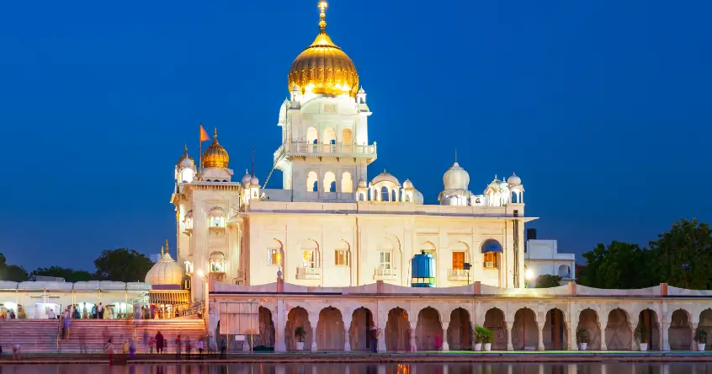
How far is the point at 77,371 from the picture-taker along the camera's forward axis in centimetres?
4037

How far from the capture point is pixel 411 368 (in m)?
43.8

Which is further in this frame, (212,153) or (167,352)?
(212,153)

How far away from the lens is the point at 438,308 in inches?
2199

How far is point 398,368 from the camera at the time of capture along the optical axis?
43868 mm

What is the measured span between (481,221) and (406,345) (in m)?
10.8

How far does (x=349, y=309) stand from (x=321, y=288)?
5.18 ft

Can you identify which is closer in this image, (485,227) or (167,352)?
(167,352)

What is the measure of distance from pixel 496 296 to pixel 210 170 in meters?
25.7

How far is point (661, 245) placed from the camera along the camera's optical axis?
63.8 m

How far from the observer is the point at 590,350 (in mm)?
56312

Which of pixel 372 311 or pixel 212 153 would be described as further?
pixel 212 153

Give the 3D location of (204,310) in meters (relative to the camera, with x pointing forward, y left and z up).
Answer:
(55.08, 6.86, -5.60)

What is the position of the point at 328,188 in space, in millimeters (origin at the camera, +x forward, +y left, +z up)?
(70491, 1590, -74)

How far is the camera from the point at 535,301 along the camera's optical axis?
5669 cm

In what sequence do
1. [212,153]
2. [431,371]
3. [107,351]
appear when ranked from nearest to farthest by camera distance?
[431,371] → [107,351] → [212,153]

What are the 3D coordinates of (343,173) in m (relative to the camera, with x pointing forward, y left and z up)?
(69.81, 0.70, 0.75)

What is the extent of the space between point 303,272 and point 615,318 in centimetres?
1604

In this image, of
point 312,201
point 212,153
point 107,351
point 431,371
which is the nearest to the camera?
point 431,371

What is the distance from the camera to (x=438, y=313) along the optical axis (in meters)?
58.6

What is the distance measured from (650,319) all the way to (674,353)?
739 centimetres

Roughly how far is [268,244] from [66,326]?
1413 cm

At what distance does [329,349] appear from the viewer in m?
57.9
